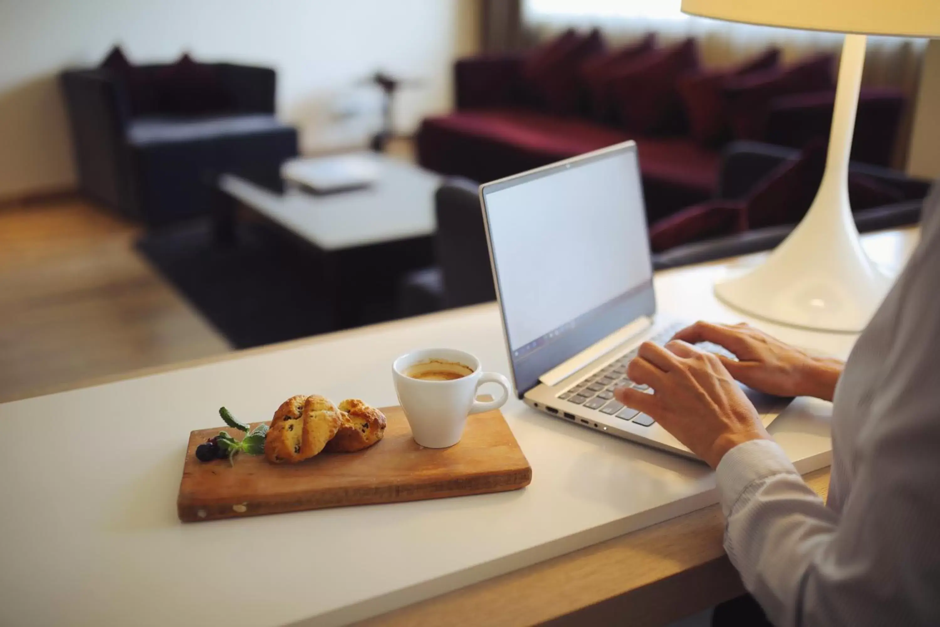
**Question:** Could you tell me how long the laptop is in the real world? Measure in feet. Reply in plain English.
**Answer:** I'd guess 1.0 ft.

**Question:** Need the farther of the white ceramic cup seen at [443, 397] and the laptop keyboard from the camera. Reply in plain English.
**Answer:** It's the laptop keyboard.

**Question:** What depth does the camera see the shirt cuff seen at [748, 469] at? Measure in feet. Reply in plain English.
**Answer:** Close to 3.8 ft.

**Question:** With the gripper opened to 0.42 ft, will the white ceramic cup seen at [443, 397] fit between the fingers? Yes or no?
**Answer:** yes

